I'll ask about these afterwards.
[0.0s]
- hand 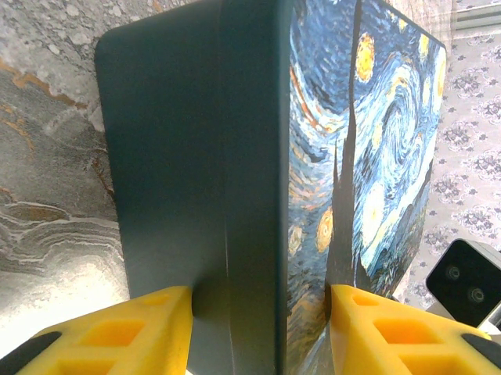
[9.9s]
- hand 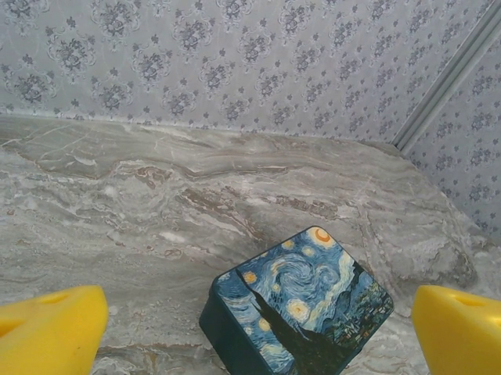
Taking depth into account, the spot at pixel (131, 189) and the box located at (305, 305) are 0.277 m apart.
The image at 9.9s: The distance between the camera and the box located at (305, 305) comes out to 0.298 m.
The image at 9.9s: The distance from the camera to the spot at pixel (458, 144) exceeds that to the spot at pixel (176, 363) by 0.475 m.
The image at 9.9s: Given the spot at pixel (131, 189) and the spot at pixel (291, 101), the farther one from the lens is the spot at pixel (291, 101).
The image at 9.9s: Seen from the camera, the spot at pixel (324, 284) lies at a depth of 0.327 m.
